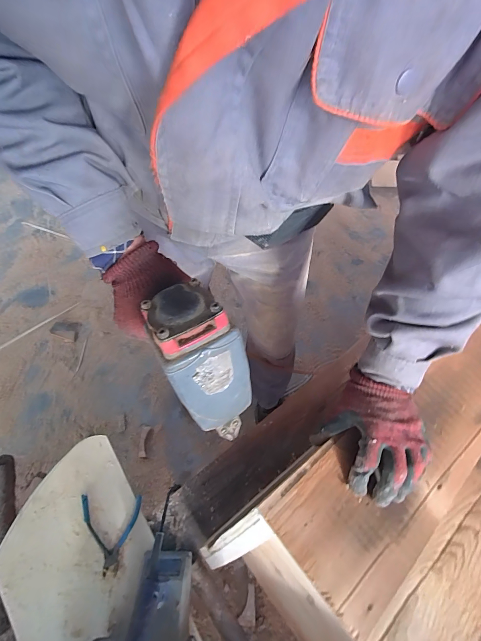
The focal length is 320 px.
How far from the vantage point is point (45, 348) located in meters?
1.279

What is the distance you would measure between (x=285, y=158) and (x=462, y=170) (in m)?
0.135

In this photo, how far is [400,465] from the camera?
14.94 inches

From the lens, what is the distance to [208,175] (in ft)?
0.797

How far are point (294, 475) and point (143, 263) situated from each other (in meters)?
0.319

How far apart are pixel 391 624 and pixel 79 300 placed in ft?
4.633

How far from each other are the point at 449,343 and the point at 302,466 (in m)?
0.231

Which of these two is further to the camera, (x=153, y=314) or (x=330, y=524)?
(x=330, y=524)

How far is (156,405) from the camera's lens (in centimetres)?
121.5

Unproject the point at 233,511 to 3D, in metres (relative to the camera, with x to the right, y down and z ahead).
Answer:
(-0.014, 0.362, 0.608)

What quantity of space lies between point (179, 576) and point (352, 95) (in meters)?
0.667

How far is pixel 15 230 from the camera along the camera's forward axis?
1526 mm

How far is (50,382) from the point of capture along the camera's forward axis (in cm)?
122.0

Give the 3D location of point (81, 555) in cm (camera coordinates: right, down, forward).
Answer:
(-27.5, 40.8, 55.4)

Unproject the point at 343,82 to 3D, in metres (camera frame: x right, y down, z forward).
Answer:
(0.061, -0.142, 0.191)

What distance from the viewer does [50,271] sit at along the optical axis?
141.7 cm

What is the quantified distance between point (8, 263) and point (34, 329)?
0.398 metres

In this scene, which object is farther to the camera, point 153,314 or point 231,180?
point 153,314

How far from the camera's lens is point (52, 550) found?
55.7cm

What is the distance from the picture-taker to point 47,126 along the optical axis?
0.945 ft

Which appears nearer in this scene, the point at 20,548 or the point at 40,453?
the point at 20,548

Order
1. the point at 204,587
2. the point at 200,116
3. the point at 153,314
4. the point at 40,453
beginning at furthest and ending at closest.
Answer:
the point at 40,453, the point at 204,587, the point at 153,314, the point at 200,116

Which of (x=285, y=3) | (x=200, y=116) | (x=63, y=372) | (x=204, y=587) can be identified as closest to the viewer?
(x=285, y=3)
